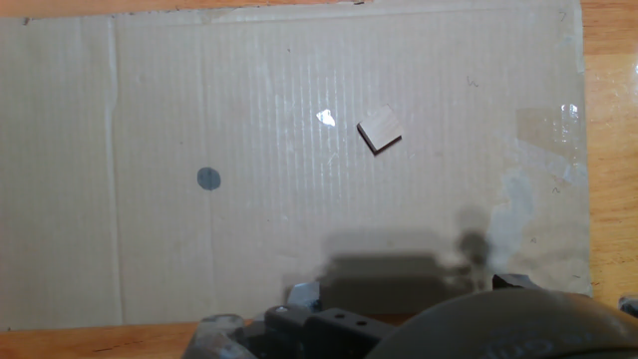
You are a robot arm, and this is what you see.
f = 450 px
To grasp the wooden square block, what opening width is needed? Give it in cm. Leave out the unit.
3.1
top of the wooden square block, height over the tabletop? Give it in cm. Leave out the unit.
3.2
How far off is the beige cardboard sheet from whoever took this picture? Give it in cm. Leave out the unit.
41.8
